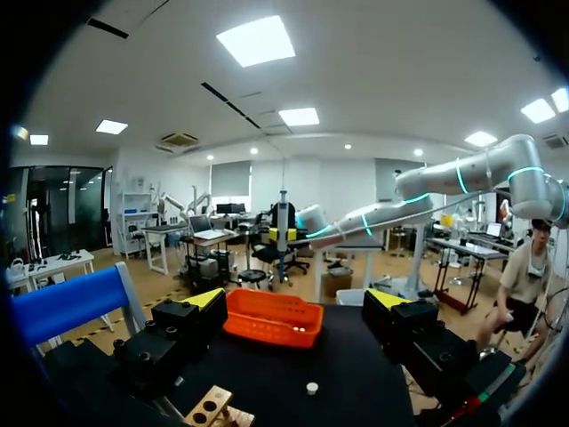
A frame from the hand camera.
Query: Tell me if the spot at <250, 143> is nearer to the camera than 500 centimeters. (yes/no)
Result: yes
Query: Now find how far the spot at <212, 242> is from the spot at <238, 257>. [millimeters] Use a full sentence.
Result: Measured point to point, the spot at <238, 257> and the spot at <212, 242> are 1836 millimeters apart.
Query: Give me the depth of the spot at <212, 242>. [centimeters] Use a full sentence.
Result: The spot at <212, 242> is at a depth of 191.7 centimeters.
